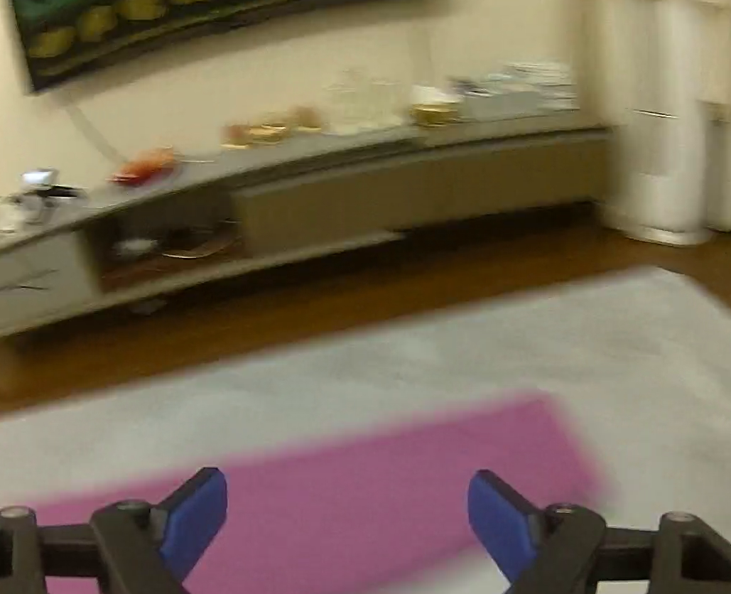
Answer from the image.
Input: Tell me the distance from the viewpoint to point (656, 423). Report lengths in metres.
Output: 0.367
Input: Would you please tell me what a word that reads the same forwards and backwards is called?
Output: It's called a palindrome.
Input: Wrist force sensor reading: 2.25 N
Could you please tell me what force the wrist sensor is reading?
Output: The wrist force sensor reads 2.25 N.
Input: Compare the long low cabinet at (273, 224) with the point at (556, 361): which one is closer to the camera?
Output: point at (556, 361)
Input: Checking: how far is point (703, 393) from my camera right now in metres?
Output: 0.383
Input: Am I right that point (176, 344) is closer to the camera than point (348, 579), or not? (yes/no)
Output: No
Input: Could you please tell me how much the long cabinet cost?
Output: Sorry, I can't tell its price.
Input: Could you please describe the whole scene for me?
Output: The view is of an indoor room, blurred as if the camera were moving. A low cabinet with various small items on top runs along a pale wall, beneath a dark-edged panel with green and yellow colours. In front of it are a brown wooden floor and a pale covering with a pink rectangular item on it, while blue-padded gripper fingers reach in from below.
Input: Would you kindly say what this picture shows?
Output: It shows a slightly blurry indoor room with a long low cabinet against a pale wall, a wooden floor, and a pink mat-like item on a pale floor covering, with two gripper fingers at the bottom.
